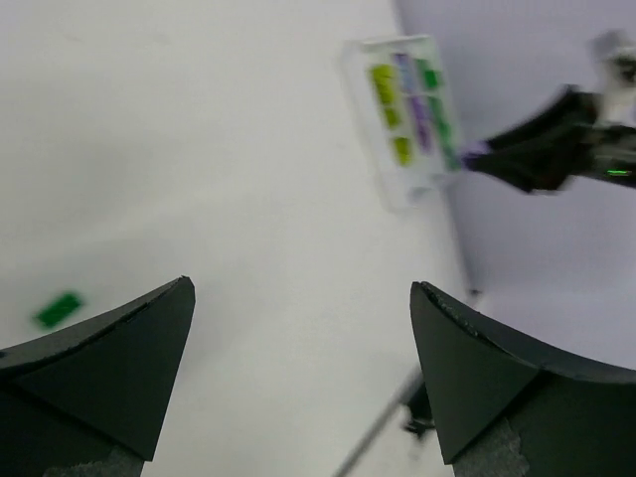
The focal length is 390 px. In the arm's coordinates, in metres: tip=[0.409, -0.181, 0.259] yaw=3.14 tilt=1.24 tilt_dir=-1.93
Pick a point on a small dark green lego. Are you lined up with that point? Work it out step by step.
Small dark green lego: at (67, 303)
Going straight down, the gripper lands at: (96, 303)
Gap right in the image ≈ -0.022 m
Gap up in the image ≈ -0.001 m
Image right, in the arm's axes = (cos(yaw), sin(yaw)) = (cos(3.14), sin(3.14)) = (-1.000, 0.002)
Image up, in the arm's axes = (-sin(yaw), cos(yaw)) = (-0.002, -1.000)
Move = gap right × image right + gap up × image up = -0.022 × (-1.000, 0.002) + (-0.001) × (-0.002, -1.000) = (0.022, 0.001) m
New position = tip + move = (0.409, -0.181) + (0.022, 0.001) = (0.431, -0.180) m
Distance to move = √(0.022² + 0.001²) = 0.022 m
Lined up (within 0.02 m)? 0.022 ≥ 0.02, so no
